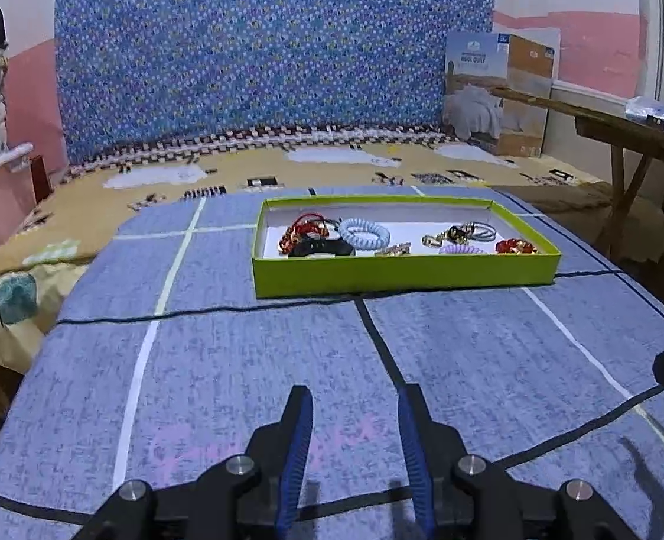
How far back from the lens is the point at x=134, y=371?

Around 0.202 m.

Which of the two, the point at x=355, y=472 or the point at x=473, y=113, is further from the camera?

The point at x=473, y=113.

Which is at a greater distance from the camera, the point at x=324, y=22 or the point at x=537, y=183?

The point at x=324, y=22.

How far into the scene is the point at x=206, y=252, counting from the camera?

Around 0.352 m.

